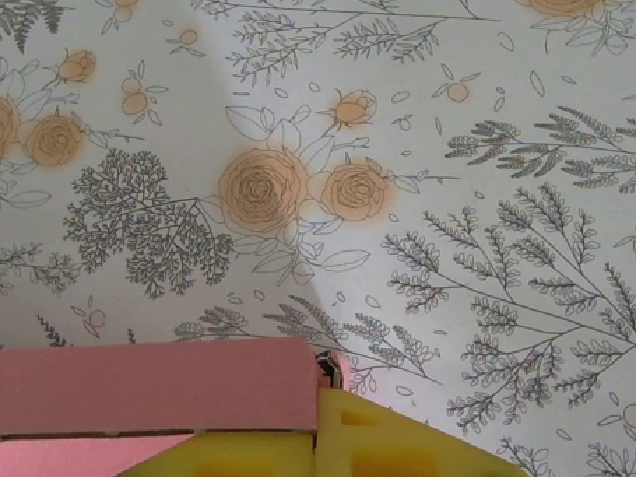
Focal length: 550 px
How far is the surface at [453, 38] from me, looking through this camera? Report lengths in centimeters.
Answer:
Approximately 25.1 cm.
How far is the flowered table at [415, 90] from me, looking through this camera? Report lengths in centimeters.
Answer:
Approximately 24.7 cm.
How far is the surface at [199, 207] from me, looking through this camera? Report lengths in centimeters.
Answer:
Approximately 24.4 cm.
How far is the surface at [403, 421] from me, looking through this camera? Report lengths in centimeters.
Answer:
Approximately 8.0 cm.
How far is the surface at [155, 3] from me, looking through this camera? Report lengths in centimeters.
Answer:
Approximately 27.0 cm.
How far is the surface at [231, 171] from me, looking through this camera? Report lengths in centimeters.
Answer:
Approximately 24.6 cm.
